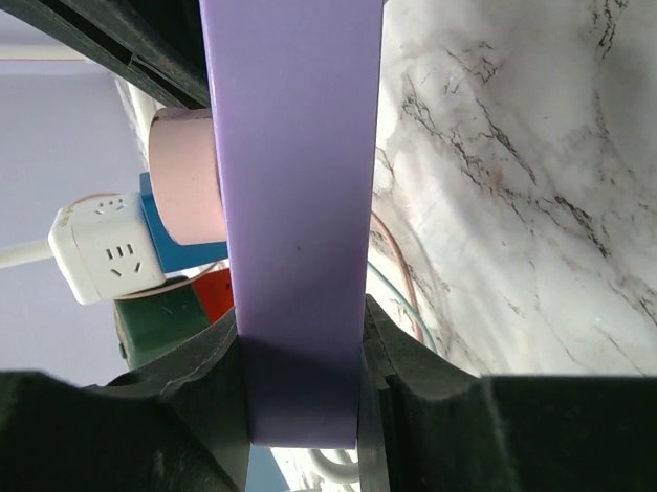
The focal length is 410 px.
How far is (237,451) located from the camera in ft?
0.327

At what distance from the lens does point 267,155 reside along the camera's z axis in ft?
0.259

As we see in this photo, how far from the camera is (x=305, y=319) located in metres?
0.096

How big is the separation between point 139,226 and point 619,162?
26.2 centimetres

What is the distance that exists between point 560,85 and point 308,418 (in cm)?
15.3

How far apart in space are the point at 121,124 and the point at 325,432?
86.8cm

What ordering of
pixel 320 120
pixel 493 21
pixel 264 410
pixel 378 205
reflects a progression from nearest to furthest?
pixel 320 120 → pixel 264 410 → pixel 493 21 → pixel 378 205

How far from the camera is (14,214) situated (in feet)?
2.179

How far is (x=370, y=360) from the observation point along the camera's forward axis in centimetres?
8.7

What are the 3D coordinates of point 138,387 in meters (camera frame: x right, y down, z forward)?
(-0.032, 0.024, 0.068)

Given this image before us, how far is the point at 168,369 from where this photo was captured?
0.081 m

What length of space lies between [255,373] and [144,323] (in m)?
0.217

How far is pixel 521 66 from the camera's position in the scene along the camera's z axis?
0.557 feet

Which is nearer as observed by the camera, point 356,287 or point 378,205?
point 356,287

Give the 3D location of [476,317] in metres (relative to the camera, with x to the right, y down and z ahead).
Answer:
(0.078, 0.038, 0.217)

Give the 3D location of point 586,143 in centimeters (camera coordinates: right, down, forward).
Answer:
(9.9, -3.9, 15.6)

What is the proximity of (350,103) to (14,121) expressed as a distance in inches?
34.70

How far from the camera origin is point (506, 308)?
20.1 cm

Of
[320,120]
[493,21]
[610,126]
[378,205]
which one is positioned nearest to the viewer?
[320,120]

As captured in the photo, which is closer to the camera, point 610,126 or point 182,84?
point 182,84

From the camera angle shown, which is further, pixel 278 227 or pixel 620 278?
pixel 620 278

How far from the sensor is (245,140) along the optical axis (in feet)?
0.256

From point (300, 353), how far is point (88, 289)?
0.224 meters
